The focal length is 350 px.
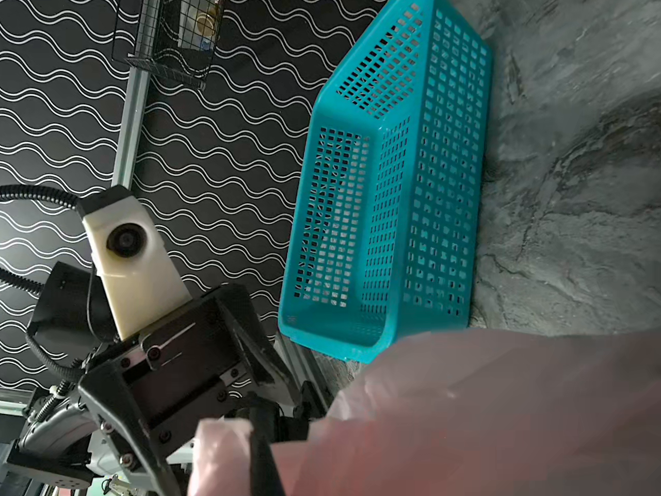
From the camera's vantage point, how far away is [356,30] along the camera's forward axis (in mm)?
655

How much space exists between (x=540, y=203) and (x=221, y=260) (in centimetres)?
52.3

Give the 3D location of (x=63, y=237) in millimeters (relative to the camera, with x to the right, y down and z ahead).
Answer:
(-474, -19, 531)

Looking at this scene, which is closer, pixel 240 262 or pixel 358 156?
pixel 358 156

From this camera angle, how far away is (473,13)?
0.452m

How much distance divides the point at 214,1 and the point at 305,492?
52.2cm

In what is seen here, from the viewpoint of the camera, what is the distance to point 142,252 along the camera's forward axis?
0.605ft

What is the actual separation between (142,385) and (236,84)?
548mm

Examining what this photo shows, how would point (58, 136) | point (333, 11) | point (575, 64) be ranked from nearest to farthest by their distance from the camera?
point (575, 64)
point (58, 136)
point (333, 11)

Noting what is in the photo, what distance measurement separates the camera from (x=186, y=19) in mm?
430

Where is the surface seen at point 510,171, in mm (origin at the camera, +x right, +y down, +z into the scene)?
(155, -64, 359)

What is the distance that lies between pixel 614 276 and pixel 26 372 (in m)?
0.849

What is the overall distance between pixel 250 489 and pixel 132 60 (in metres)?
0.614

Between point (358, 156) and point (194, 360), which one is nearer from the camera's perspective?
point (194, 360)

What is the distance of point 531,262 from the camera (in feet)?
1.052

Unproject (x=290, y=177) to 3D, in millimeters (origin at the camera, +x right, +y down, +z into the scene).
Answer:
(-83, -129, 685)

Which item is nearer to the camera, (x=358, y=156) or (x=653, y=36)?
(x=653, y=36)

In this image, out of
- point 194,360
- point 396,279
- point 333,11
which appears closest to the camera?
point 194,360

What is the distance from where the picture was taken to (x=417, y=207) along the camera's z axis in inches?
12.52

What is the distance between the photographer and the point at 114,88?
1.670 feet

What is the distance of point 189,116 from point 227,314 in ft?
1.605

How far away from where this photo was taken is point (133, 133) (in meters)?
0.526

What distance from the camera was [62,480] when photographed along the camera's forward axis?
353 millimetres
